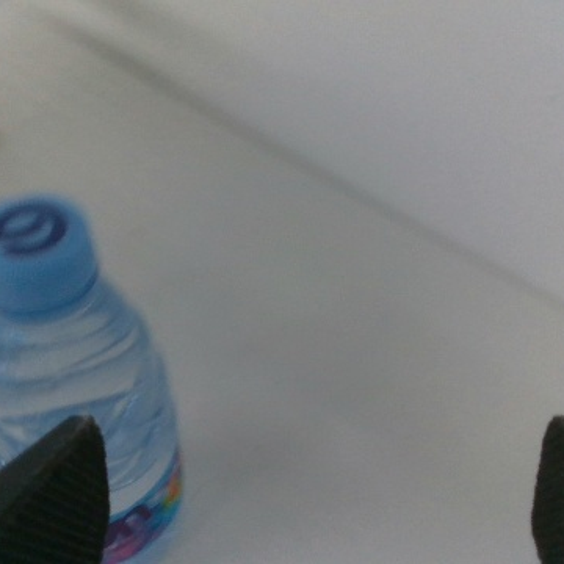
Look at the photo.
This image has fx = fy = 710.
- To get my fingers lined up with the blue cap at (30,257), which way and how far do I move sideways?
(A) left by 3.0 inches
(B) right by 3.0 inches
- (A) left by 3.0 inches
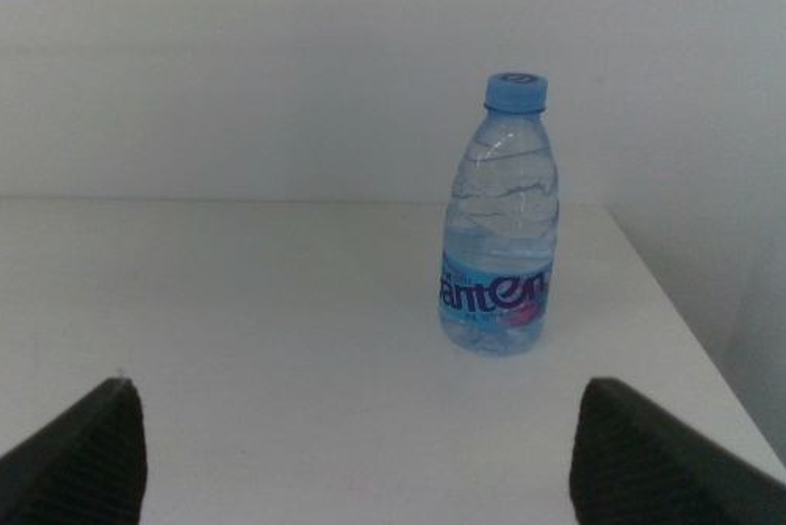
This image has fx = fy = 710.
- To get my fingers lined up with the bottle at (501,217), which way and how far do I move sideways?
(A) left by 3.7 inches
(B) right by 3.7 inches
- (B) right by 3.7 inches
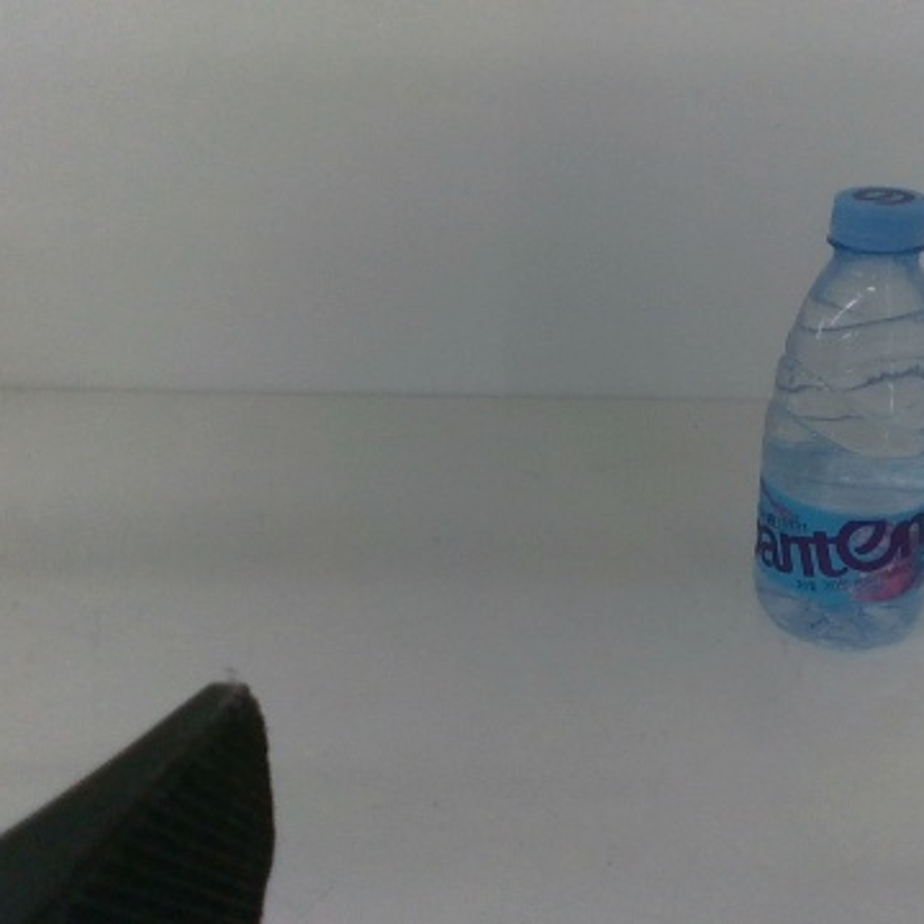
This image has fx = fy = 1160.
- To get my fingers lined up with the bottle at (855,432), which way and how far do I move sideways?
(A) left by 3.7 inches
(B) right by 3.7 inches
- (B) right by 3.7 inches
